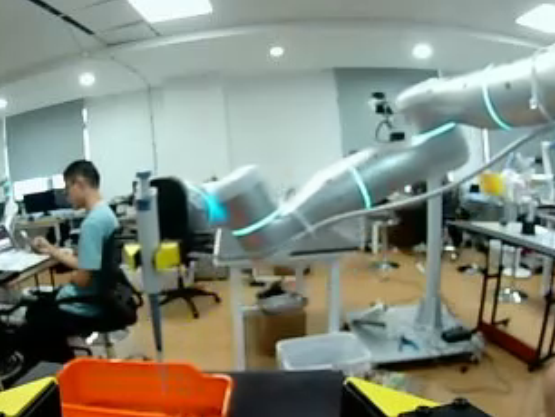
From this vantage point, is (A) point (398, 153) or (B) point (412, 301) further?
(B) point (412, 301)

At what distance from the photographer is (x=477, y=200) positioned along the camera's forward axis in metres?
4.413

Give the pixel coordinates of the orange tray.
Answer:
(144, 412)

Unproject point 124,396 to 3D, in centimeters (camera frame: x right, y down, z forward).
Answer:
(-26.2, 33.4, 58.5)

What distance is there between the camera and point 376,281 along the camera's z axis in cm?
371.6

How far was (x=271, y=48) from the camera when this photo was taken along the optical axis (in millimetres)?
4172

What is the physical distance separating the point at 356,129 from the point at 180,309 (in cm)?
358.2

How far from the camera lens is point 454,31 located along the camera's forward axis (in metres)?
3.587

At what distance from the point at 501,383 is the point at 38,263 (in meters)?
2.723

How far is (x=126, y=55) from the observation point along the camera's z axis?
369.7 cm

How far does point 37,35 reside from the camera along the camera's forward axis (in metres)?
2.746

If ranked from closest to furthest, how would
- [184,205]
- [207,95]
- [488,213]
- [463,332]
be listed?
[184,205]
[463,332]
[488,213]
[207,95]

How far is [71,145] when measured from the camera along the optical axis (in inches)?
202.40

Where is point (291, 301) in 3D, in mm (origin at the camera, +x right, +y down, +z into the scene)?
(95, 579, 2363)

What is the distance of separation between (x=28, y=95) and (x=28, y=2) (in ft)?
8.302

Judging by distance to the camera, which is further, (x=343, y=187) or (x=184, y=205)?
(x=343, y=187)

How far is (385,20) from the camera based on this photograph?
3.562 meters

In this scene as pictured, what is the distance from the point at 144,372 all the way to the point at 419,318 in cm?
216.5
